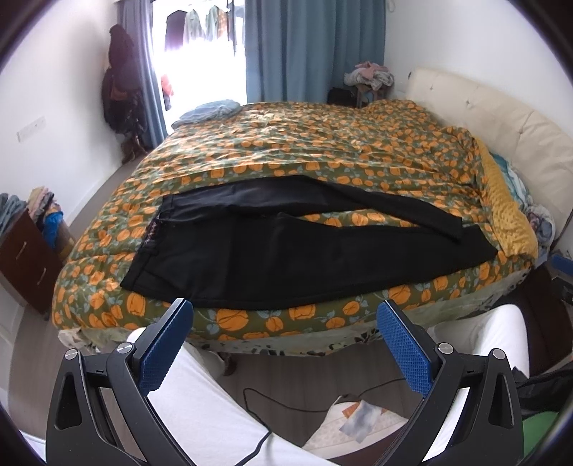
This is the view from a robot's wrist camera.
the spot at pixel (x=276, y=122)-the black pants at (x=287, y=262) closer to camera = The black pants at (x=287, y=262).
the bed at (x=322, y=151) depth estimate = 33 inches.
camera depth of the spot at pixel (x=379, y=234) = 19 inches.
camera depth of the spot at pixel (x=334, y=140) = 39 inches.
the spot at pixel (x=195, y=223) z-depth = 19 inches.
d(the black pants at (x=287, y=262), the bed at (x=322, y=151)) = 24 inches.
